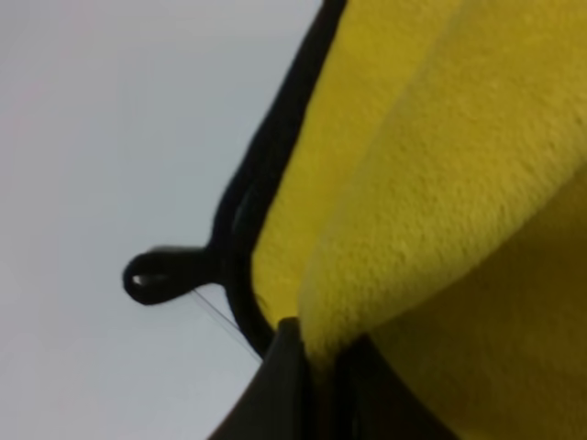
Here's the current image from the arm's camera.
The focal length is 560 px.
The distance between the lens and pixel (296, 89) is 20.6 centimeters.
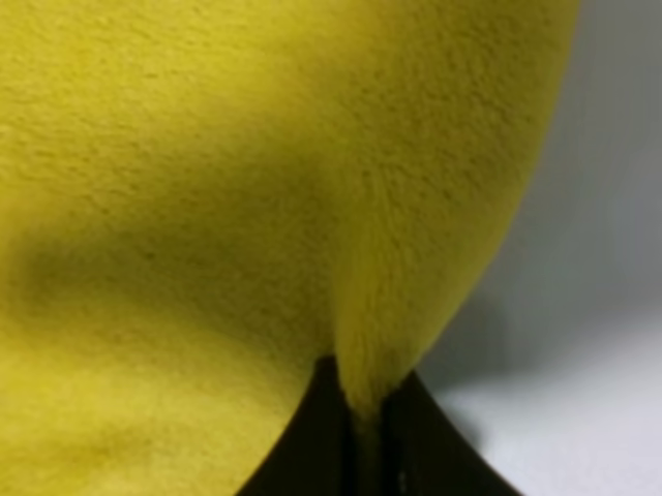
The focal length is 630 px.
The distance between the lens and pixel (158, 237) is 12.2 centimeters.
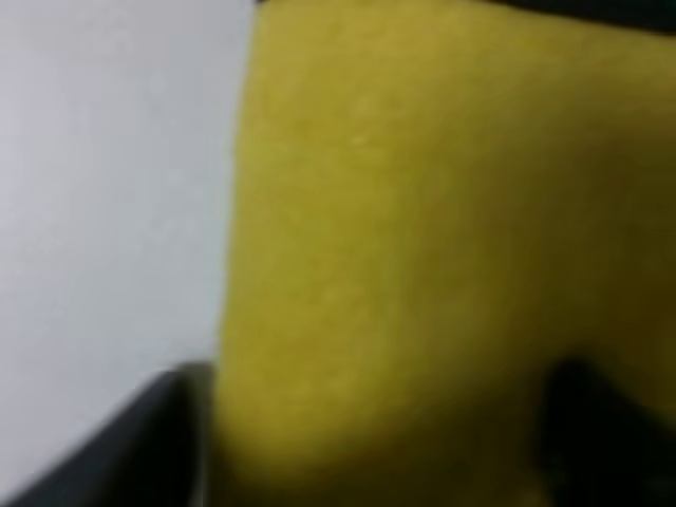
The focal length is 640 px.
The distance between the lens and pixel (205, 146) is 13.0 centimeters.
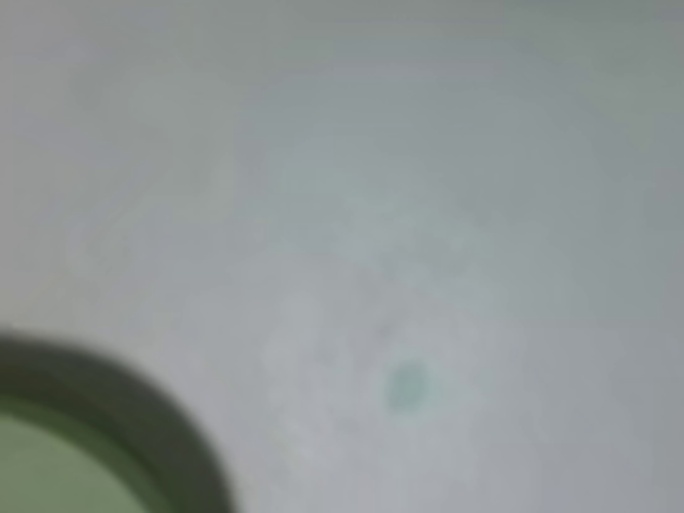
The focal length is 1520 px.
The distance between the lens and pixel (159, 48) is 25.5 centimeters.
